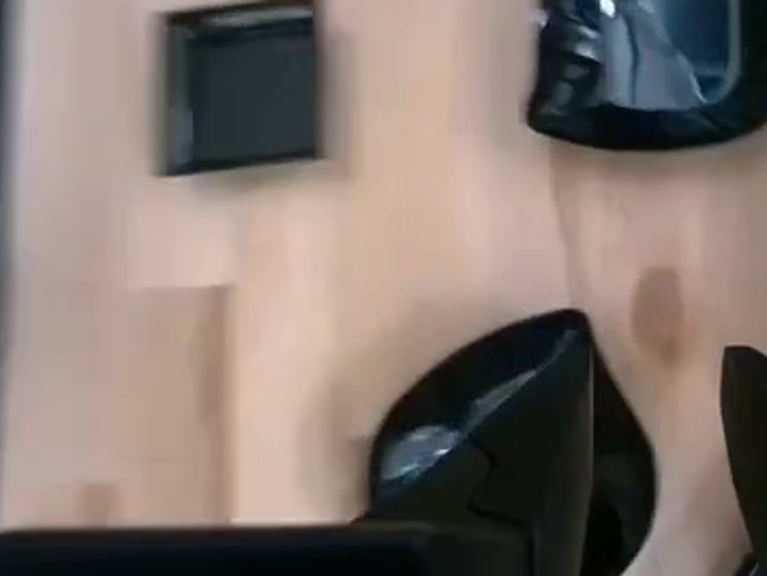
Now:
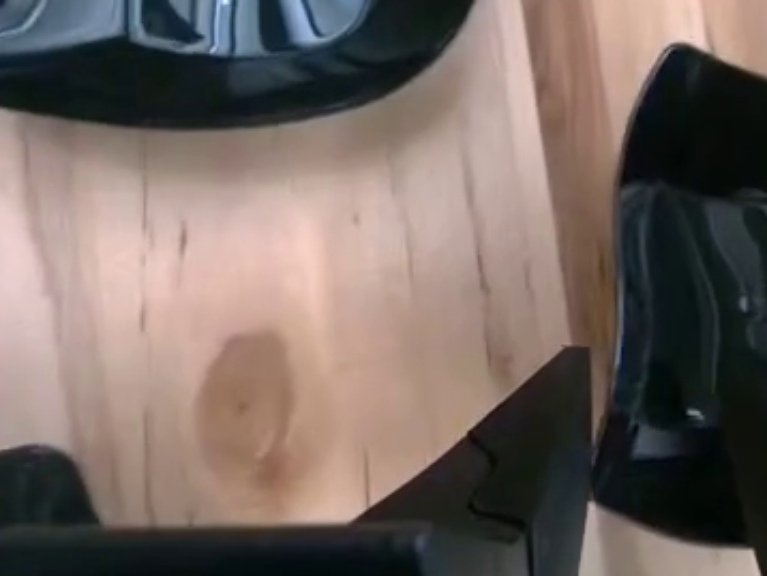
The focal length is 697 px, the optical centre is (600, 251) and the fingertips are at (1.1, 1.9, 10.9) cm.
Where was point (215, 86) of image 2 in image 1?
[654, 128]
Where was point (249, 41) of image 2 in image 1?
[671, 103]
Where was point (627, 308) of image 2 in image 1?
out of view
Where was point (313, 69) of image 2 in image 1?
[705, 119]
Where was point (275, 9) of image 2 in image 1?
[685, 85]
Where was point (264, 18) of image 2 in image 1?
[681, 89]
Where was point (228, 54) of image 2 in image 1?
[661, 110]
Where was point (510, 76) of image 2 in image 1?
out of view
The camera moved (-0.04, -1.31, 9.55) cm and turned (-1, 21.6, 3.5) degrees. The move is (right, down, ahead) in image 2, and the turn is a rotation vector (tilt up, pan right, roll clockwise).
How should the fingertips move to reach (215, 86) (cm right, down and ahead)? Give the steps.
Match in image 1: (654, 128)
Lens distortion: small
Corrected for the turn = (654, 128) rotated by (1, -21.6, -3.5) degrees = (376, 115)
Shift in x = 376 - 215 = 161 px
Pixels from centre = 376 - 600 = -224 px
Depth = (focal length × move right - pixels from centre × move ahead) / shift = (697 × (-0.04) - (-224) × 9.55) / 161 = (-27.88 - (-2139.2)) / 161 = 2111.32 / 161 = 13.1 cm
Right of the camera = (x - centre x) × depth / focal length = (215 - 600) × 13.1 / 697 = -7.2 cm
Down from the camera = (y - centre y) × depth / focal length = (86 - 251) × 13.1 / 697 = -3.1 cm
Offset = (right, down, depth) - fingertips = (-7.2, -3.1, 13.1) - (1.1, 1.9, 10.9) = (-8.3, -5.0, 2.2) cm
Between the fingers? no
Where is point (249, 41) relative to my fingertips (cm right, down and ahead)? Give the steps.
Match in image 1: (671, 103)
Lens distortion: small
Corrected for the turn = (671, 103) rotated by (1, -21.6, -3.5) degrees = (393, 89)
Shift in x = 393 - 249 = 144 px
Pixels from centre = 393 - 600 = -207 px
Depth = (focal length × move right - pixels from centre × move ahead) / shift = (697 × (-0.04) - (-207) × 9.55) / 144 = (-27.88 - (-1976.85)) / 144 = 1948.97 / 144 = 13.5 cm
Right of the camera = (x - centre x) × depth / focal length = (249 - 600) × 13.5 / 697 = -6.8 cm
Down from the camera = (y - centre y) × depth / focal length = (41 - 251) × 13.5 / 697 = -4.1 cm
Offset = (right, down, depth) - fingertips = (-6.8, -4.1, 13.5) - (1.1, 1.9, 10.9) = (-7.9, -6.0, 2.6) cm
Between the fingers? no
